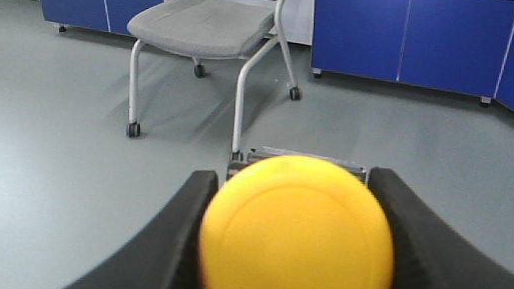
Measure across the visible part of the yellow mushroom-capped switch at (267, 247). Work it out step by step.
Physical size ≈ 3.7 cm
Opposite edges: (199, 247), (392, 247)
Size in the image = 392 - 199 = 193 px
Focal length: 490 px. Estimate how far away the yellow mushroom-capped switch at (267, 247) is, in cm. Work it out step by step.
Depth = focal length · physical size / size in the image = 490 · 3.7 / 193 = 9.4 cm
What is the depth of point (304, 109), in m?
2.132
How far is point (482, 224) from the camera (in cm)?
156.9
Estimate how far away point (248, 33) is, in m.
1.716
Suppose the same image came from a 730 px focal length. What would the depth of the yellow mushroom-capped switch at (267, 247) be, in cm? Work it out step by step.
Depth = focal length · physical size / size in the image = 730 · 3.7 / 193 = 14.0 cm
